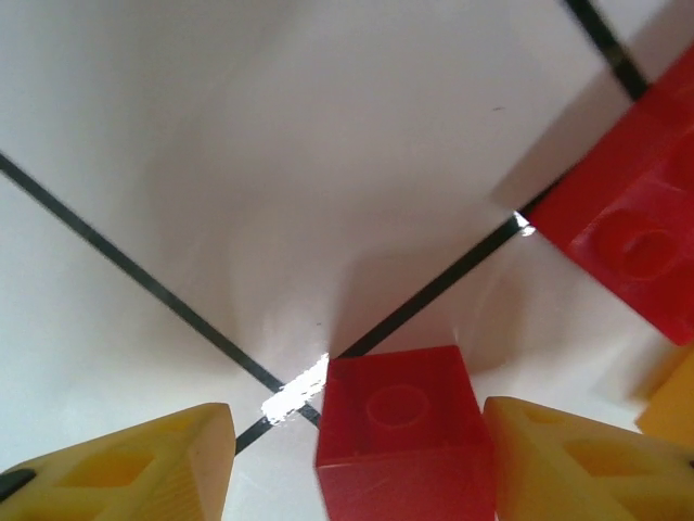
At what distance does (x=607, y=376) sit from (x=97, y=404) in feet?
0.425

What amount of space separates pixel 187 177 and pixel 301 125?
2.6 centimetres

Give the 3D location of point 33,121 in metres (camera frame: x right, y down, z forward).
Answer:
(-0.062, -0.029, 0.084)

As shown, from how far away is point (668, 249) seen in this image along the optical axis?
0.076 m

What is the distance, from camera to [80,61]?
8.0cm

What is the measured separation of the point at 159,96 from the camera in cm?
8.2

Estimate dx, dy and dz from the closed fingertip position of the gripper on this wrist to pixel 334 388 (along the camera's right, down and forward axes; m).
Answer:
(-0.005, -0.007, 0.002)

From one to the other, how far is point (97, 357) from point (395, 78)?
9.6cm

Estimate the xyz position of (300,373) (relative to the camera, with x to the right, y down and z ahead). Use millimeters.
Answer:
(-11, 27, 105)

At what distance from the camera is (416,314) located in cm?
9.8

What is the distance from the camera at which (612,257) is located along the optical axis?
0.250 feet

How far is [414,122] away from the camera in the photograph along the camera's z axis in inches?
3.21

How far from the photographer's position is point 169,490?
6.3cm

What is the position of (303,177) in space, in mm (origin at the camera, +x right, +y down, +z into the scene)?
(-9, -18, 87)

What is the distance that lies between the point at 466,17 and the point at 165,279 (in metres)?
0.081

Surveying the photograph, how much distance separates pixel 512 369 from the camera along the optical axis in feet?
0.336

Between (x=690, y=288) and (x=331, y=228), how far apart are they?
68 millimetres

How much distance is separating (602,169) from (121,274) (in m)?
0.102

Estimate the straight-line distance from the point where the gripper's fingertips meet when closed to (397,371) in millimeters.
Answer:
14

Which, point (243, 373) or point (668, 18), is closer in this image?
point (668, 18)

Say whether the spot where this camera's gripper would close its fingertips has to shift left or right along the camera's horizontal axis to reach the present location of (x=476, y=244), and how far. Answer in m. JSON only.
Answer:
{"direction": "right", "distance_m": 0.025}

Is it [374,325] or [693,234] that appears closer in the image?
[693,234]

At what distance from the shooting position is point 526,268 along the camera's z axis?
3.63 inches

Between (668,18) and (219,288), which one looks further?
(219,288)

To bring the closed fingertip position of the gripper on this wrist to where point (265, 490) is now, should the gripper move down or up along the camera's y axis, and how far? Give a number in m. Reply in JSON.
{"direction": "down", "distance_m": 0.030}
